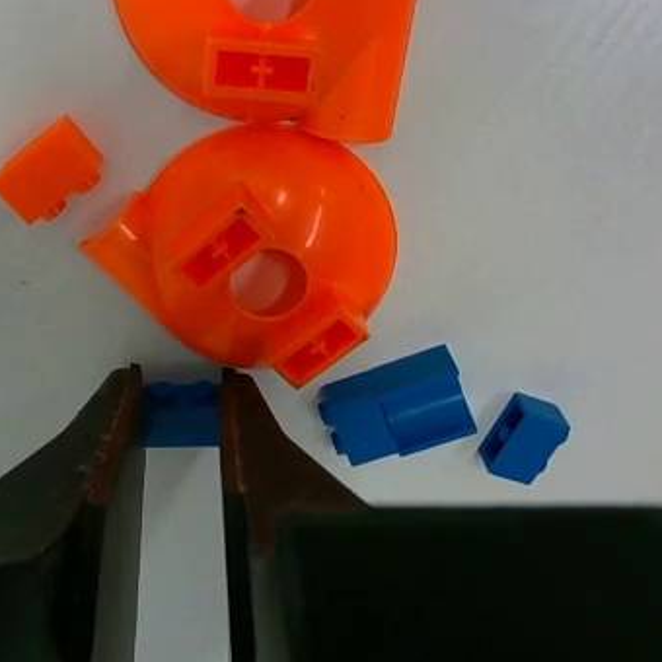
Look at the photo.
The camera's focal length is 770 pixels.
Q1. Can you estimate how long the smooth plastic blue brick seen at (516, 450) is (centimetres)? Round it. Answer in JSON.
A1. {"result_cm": 2}

